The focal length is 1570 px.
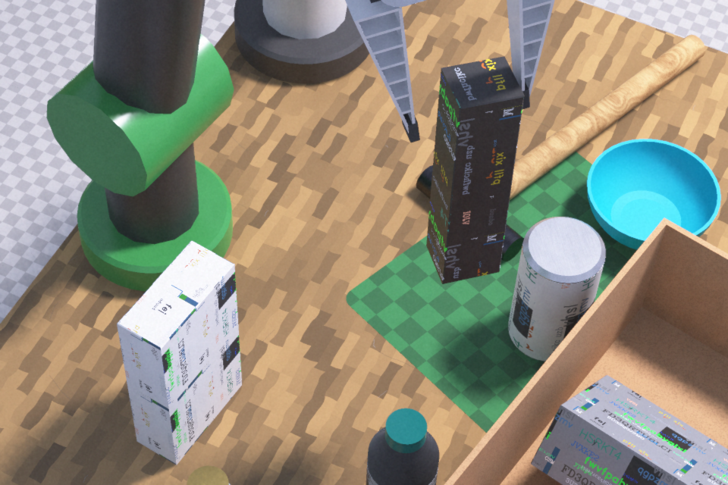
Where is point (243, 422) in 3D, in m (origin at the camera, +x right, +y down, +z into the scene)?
(-0.099, 0.147, 1.283)

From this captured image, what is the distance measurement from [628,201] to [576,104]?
0.127 meters

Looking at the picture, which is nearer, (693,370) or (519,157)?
(693,370)

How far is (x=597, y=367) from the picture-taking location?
1321mm

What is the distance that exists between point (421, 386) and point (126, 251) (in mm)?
276

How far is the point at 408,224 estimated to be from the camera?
1.411 meters

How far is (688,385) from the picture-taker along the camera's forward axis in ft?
4.307

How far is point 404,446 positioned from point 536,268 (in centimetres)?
19.8

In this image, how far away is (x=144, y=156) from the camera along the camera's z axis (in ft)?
3.957

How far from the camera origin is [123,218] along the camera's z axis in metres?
1.329

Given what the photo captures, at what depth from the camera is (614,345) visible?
1335 mm

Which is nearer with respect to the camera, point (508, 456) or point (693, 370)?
point (508, 456)

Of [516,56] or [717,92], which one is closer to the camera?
[516,56]

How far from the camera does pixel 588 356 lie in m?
1.279

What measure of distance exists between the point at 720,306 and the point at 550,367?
190 millimetres

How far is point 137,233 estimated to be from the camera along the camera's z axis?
1336 millimetres

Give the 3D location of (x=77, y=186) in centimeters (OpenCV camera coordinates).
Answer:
(-40.0, -7.9, 220.2)

